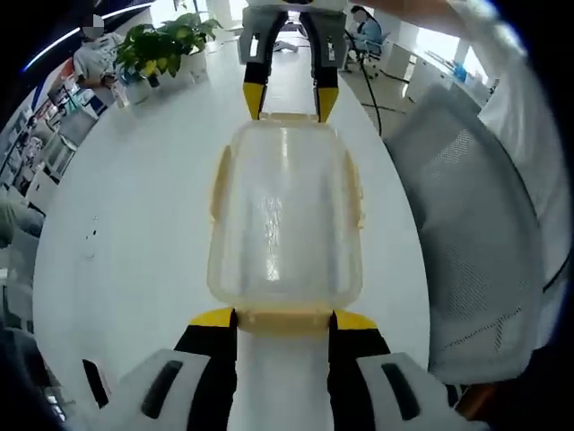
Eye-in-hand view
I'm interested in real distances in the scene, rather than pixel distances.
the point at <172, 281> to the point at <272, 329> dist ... 176 mm
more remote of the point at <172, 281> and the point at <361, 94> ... the point at <361, 94>
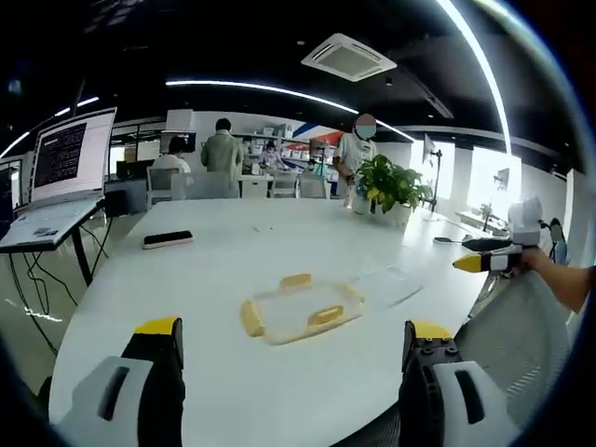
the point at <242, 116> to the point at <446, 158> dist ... 6235 mm
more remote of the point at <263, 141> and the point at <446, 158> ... the point at <263, 141>
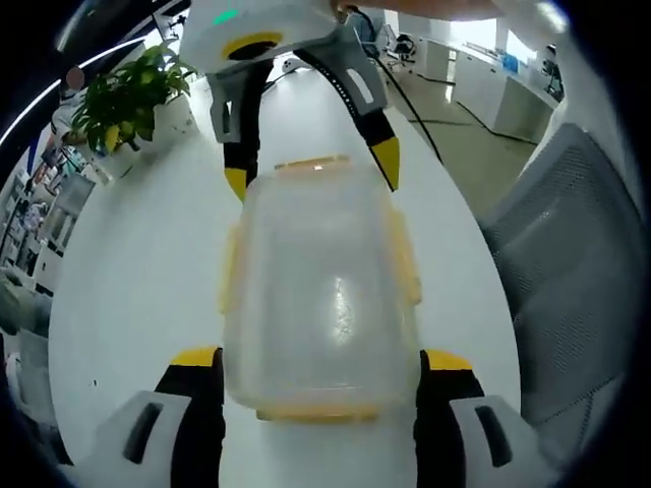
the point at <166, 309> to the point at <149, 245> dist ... 126 mm
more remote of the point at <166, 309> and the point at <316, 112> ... the point at <316, 112>
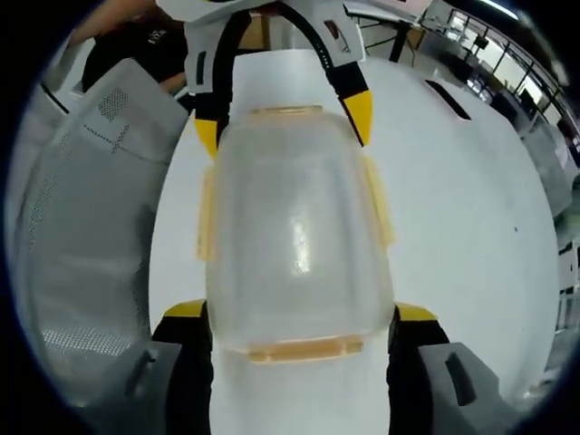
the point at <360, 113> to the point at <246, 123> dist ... 92 mm
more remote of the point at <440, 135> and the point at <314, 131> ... the point at <440, 135>
